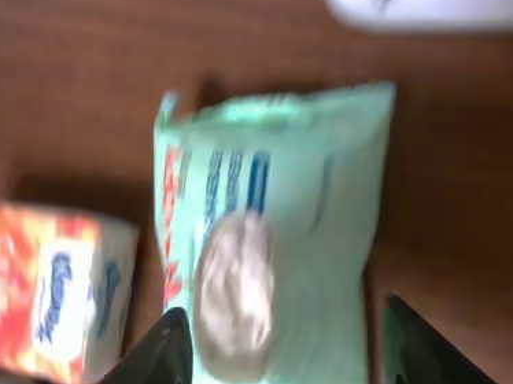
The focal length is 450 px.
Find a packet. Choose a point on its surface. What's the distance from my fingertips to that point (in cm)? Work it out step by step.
Where the fingertips would meet: at (275, 343), depth ≈ 9.5 cm
Packet: at (25, 310), depth ≈ 14.7 cm
Forward = object depth − fingertip depth = 14.7 − 9.5 = 5.2 cm
Right of the fingertips ≈ -8.3 cm
Down from the fingertips ≈ 0.9 cm
Distance = √(forward² + right² + down²) = √(5.2² + (-8.3)² + 0.9²) = 9.8 cm
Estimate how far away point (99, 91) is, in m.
0.181
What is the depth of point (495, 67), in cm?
13.5
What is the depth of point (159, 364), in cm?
7.3
